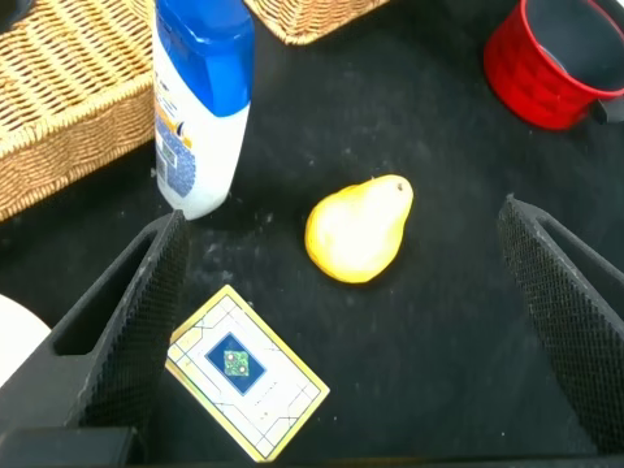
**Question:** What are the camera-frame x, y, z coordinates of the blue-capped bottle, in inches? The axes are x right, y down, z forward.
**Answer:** (-1.6, -3.0, 6.3)

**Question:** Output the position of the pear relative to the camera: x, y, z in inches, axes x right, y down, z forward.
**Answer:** (1.3, -0.3, 11.0)

